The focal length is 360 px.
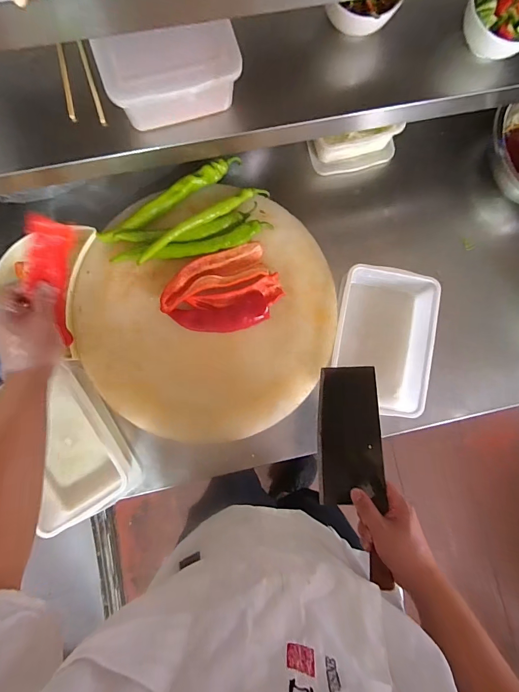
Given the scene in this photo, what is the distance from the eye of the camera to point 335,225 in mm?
807

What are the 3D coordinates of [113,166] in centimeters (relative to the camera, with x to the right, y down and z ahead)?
(-29.6, -36.6, 74.0)

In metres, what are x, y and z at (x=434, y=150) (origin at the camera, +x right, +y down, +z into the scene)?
(0.395, -0.443, 0.823)

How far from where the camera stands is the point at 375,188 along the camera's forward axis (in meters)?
0.768

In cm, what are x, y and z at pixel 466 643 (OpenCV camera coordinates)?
(24.0, 34.4, 42.1)

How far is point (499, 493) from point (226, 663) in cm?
175.5

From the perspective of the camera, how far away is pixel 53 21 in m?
0.515

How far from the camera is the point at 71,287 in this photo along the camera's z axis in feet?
2.146

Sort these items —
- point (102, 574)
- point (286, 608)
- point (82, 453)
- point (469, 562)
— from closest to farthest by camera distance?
point (286, 608)
point (82, 453)
point (102, 574)
point (469, 562)

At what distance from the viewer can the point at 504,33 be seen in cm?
50.1

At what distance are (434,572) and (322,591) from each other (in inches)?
7.61

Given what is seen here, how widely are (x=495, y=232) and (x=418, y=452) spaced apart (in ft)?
3.841

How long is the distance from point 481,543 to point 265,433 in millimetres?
1413

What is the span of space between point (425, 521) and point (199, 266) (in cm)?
163.3

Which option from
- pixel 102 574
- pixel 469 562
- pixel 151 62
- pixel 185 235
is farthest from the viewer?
pixel 469 562

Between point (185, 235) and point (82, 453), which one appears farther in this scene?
point (82, 453)

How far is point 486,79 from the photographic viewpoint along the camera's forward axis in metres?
0.588

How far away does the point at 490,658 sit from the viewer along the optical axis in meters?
0.412

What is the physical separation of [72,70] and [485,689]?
93.4cm

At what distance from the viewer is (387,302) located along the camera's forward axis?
730mm

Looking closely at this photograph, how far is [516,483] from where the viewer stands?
161.6cm

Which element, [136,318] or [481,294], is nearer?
[136,318]

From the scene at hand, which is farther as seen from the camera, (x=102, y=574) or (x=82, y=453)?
(x=102, y=574)
